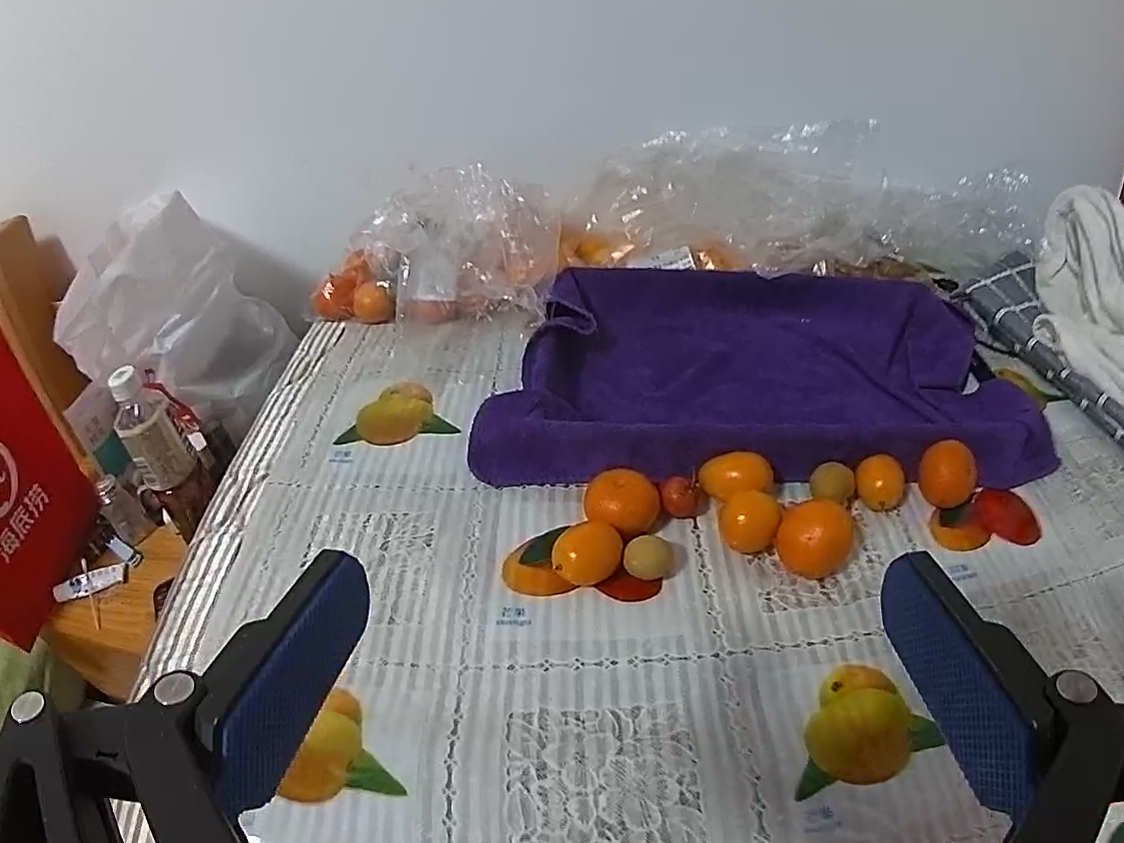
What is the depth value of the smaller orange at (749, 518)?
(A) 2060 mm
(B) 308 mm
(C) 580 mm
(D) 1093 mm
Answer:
(B)
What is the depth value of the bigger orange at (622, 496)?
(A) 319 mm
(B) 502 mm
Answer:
(A)
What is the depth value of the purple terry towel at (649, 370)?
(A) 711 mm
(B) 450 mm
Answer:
(B)
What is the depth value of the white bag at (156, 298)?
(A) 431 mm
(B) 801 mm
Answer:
(A)
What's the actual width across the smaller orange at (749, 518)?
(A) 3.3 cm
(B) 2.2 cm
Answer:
(A)
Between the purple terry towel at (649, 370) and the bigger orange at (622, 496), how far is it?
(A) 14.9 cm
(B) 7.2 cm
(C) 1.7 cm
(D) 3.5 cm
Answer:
(A)
